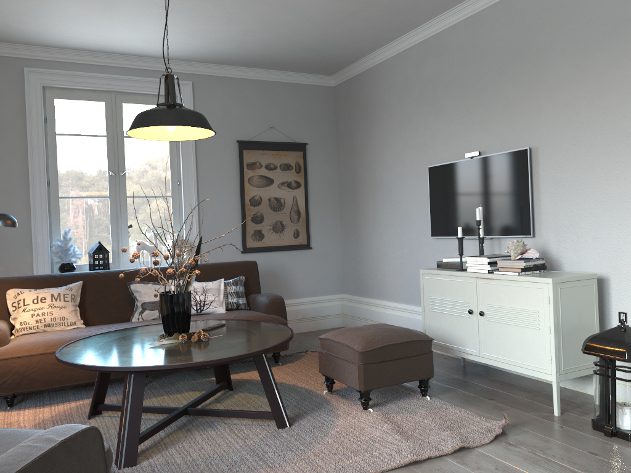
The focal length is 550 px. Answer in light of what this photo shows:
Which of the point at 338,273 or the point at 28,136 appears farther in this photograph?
the point at 338,273

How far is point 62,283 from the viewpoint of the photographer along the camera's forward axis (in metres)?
4.21

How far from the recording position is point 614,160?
10.4 ft

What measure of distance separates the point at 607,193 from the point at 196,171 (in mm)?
3584

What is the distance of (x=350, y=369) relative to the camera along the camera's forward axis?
3181 millimetres

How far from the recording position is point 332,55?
5216 millimetres

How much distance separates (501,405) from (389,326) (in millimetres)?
803

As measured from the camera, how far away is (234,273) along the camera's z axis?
4.84 metres

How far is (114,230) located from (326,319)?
236cm

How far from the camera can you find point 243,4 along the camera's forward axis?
396 cm

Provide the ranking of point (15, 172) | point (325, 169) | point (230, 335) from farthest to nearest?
1. point (325, 169)
2. point (15, 172)
3. point (230, 335)

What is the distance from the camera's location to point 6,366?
11.2ft

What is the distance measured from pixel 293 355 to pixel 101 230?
208cm

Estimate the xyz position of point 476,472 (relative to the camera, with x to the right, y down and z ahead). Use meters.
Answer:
(0.69, 1.04, 2.37)

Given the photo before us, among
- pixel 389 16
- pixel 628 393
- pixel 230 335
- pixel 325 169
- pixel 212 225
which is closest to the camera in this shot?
pixel 628 393

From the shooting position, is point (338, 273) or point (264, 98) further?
point (338, 273)

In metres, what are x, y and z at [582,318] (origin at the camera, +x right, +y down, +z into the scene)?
(1.51, 0.49, 3.09)

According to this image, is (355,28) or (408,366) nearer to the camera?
(408,366)

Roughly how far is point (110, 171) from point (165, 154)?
538mm

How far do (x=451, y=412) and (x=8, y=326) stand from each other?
309 centimetres

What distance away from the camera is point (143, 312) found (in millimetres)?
4251

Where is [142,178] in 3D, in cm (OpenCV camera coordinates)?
(-162, -51, 513)

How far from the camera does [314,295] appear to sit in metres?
5.89
